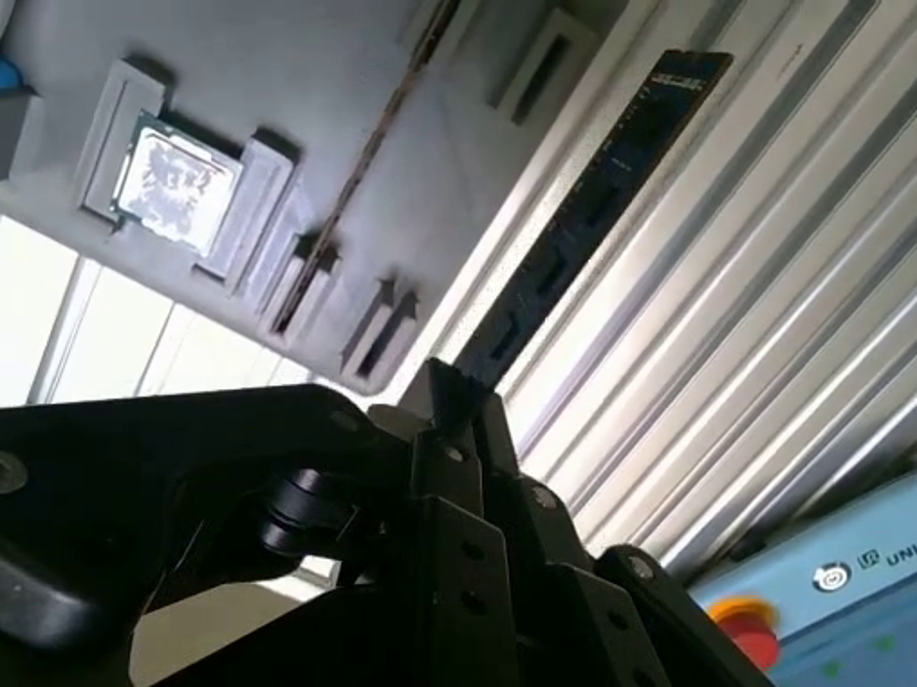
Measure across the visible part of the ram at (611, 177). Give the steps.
True span ≈ 7.3 cm
Endpoints: (467, 376), (701, 53)
Span in the image = √((701 − 467)² + (376 − 53)²) = 399 px
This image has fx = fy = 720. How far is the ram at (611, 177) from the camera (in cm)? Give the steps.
Distance from the camera = focal length × true span / span in the image = 720 × 7.3 / 399 = 13.2 cm
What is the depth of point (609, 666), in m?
0.079
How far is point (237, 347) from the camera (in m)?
0.298
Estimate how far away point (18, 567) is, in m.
0.065
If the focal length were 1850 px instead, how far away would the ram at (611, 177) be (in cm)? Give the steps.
Distance from the camera = focal length × true span / span in the image = 1850 × 7.3 / 399 = 33.8 cm
